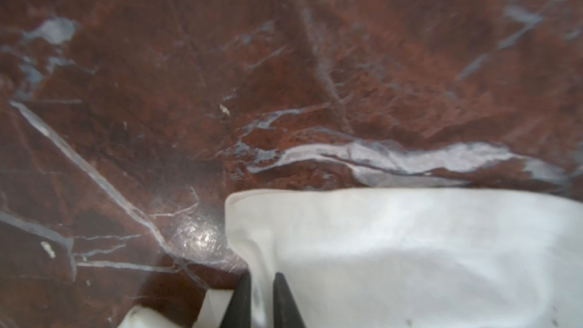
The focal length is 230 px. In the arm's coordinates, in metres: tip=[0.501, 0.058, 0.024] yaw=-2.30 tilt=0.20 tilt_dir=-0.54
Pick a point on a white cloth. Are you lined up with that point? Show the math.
White cloth: pixel (481, 272)
Going straight down, the gripper lands at: (260, 280)
Offset right in the picture ≈ 0.094 m
Offset up in the picture ≈ 0.005 m
Picture right, in the arm's axes = (cos(yaw), sin(yaw)) = (cos(-2.30), sin(-2.30)) = (-0.666, -0.746)
Picture up, in the arm's axes = (-sin(yaw), cos(yaw)) = (0.746, -0.666)
Move = offset right * picture right + offset up * picture up = 0.094 * (-0.666, -0.746) + 0.005 * (0.746, -0.666) = (-0.059, -0.073) m
Goal = tip + move = (0.501, 0.058) + (-0.059, -0.073) = (0.442, -0.015) m
Length of the move = sqrt((-0.059)^2 + (-0.073)^2) = 0.094 m
Lined up (within 0.02 m)? 0.094 >= 0.02, so no
